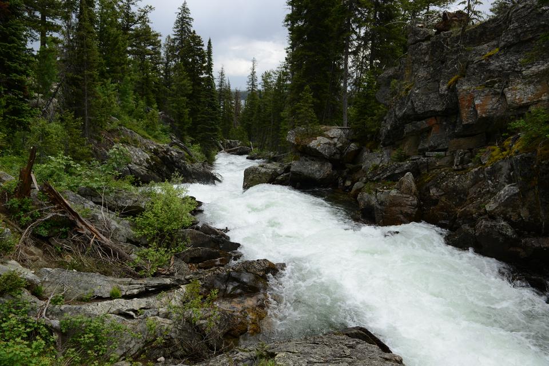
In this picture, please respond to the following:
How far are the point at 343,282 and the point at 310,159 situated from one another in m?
13.3

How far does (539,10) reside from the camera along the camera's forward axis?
12.5 metres

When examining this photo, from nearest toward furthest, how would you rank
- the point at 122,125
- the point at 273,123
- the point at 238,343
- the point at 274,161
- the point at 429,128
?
1. the point at 238,343
2. the point at 429,128
3. the point at 122,125
4. the point at 274,161
5. the point at 273,123

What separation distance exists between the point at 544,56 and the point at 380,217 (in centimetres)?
977

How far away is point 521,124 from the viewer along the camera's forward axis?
32.8 ft

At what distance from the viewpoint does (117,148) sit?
1669cm

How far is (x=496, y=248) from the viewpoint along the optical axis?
406 inches

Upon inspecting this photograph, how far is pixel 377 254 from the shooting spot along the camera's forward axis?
1123 cm

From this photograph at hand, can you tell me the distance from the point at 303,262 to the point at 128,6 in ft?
109

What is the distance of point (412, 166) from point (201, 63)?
30.2 metres

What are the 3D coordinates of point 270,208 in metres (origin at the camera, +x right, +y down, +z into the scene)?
(-0.22, 1.50, 16.56)

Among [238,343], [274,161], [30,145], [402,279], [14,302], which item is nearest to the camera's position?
[14,302]

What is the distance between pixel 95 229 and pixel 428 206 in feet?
46.4

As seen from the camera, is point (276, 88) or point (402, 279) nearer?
point (402, 279)

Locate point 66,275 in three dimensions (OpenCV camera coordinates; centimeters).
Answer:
(-478, 214, 646)

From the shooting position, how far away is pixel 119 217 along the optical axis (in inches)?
426

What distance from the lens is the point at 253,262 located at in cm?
977

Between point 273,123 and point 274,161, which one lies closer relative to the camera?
point 274,161

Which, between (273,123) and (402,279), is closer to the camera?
(402,279)

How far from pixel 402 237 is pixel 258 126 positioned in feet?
153

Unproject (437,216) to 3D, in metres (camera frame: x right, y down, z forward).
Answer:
(7.82, 1.61, 13.51)

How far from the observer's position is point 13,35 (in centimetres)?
1205

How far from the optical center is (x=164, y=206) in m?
10.9
